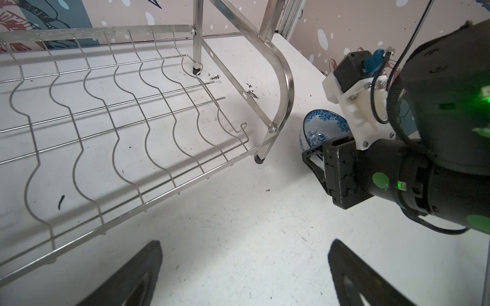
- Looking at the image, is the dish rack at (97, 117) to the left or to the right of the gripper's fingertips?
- Left
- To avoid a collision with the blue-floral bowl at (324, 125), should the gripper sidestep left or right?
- Left
